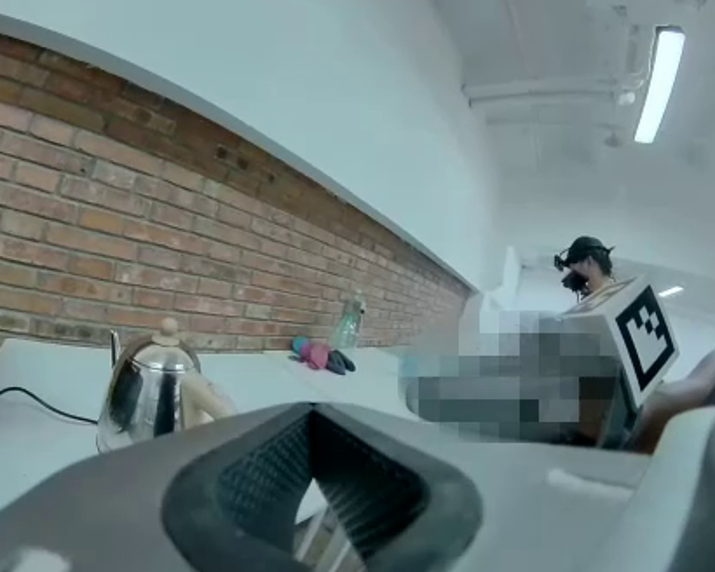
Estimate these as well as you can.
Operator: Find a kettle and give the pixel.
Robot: <150, 388>
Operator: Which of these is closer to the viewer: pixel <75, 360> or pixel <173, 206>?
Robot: Pixel <75, 360>.
